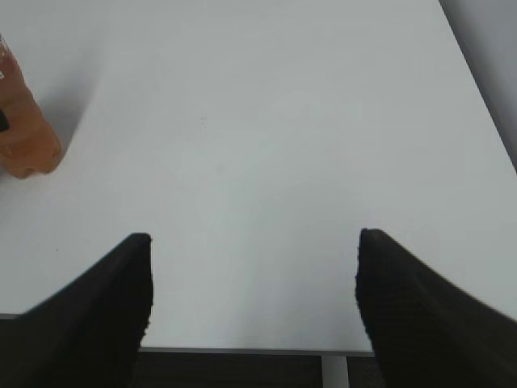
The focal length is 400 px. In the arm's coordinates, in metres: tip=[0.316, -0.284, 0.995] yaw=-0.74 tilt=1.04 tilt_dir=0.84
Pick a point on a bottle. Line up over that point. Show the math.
Bottle: pixel (29, 143)
Spot straight below the gripper: (259, 383)
Error right in the image ≈ -0.227 m
Error up in the image ≈ 0.216 m
Image right, in the arm's axes = (cos(yaw), sin(yaw)) = (cos(-0.74), sin(-0.74)) = (0.738, -0.674)
Image up, in the arm's axes = (-sin(yaw), cos(yaw)) = (0.674, 0.738)
Move = error right × image right + error up × image up = -0.227 × (0.738, -0.674) + 0.216 × (0.674, 0.738) = (-0.022, 0.312) m
New position = tip + move = (0.316, -0.284) + (-0.022, 0.312) = (0.294, 0.028) m
Length of the move = √((-0.022)² + 0.312²) = 0.313 m
Lined up before moving (within 0.02 m)? 0.313 ≥ 0.02, so no
